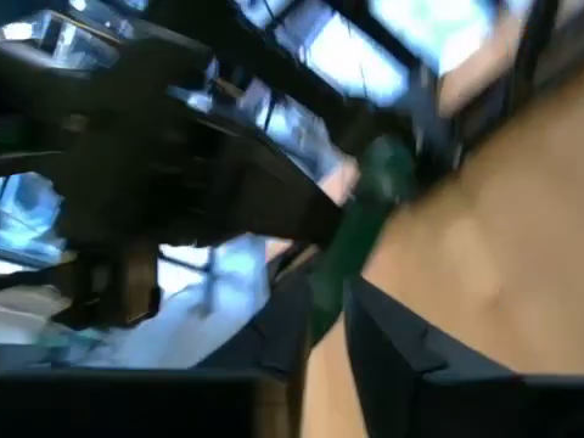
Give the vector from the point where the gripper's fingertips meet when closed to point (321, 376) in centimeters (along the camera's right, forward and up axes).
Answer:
(3.7, 49.4, -22.3)

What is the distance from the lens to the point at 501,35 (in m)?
0.55

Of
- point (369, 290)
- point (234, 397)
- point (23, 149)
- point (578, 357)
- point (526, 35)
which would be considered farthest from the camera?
point (526, 35)

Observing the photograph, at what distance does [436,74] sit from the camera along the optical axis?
0.63 metres

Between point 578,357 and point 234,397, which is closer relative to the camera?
point 234,397

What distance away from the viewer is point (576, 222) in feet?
1.30

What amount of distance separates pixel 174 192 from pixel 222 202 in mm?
20

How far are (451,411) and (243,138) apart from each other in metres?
0.13

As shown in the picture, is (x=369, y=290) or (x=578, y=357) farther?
(x=578, y=357)

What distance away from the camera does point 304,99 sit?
1.486ft

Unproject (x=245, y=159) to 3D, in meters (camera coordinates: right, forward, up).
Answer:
(-0.020, 0.164, 0.025)

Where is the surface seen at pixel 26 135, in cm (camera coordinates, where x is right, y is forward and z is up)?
(-11.2, 16.3, 3.5)

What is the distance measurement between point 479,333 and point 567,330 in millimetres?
86

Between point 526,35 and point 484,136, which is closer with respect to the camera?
point 526,35

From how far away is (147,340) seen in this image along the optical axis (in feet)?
12.54

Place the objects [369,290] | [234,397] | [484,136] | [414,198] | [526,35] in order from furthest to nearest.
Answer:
[414,198] → [484,136] → [526,35] → [369,290] → [234,397]

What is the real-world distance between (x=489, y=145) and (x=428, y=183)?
0.303ft

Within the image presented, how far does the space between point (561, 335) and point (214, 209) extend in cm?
36.9

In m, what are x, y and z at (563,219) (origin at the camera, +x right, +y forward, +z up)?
(0.281, 0.406, -0.001)

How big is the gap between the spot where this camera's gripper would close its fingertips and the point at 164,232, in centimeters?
9.1

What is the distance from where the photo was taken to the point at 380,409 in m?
0.07

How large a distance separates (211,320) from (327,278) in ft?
9.77

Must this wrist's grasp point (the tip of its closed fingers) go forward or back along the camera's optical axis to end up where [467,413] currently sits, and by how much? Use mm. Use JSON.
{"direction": "back", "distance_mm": 65}

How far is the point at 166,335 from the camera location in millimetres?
3546

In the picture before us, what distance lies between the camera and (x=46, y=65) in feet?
0.54

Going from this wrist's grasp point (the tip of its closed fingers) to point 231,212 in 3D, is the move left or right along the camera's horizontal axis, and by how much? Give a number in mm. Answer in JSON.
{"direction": "left", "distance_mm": 35}

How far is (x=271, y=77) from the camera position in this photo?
43.5 centimetres
